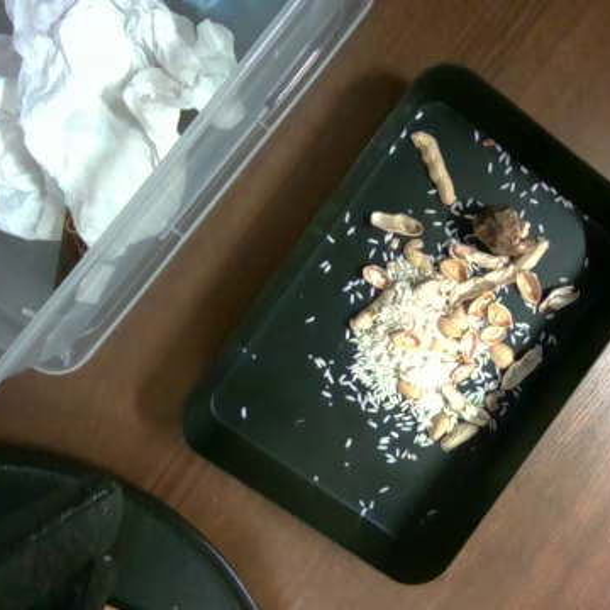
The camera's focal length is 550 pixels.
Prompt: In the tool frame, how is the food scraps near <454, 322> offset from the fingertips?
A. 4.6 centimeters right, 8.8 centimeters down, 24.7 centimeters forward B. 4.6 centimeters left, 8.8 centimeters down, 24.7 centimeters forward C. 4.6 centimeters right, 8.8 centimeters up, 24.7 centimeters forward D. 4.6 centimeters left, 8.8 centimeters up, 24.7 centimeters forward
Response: A

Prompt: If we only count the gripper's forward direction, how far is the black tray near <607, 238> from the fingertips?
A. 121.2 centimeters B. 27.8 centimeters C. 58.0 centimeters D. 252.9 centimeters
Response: B

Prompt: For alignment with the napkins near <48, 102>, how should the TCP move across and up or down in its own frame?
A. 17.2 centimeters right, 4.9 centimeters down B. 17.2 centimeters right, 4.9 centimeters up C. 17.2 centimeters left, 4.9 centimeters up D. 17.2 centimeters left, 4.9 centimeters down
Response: C

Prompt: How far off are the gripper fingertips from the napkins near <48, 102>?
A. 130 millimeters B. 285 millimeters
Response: B

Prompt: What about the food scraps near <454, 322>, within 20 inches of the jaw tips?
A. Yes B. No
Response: A

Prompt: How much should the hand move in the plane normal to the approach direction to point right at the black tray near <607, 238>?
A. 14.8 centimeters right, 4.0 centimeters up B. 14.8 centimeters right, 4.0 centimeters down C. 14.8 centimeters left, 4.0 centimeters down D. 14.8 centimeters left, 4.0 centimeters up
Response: B

